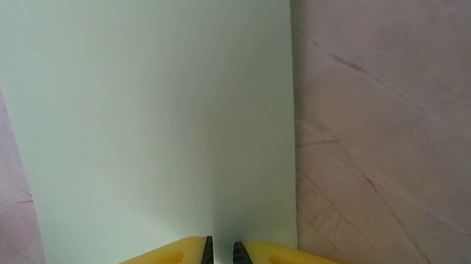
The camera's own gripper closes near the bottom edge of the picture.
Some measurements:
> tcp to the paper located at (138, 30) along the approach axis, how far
0.5 inches
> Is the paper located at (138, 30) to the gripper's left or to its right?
Left
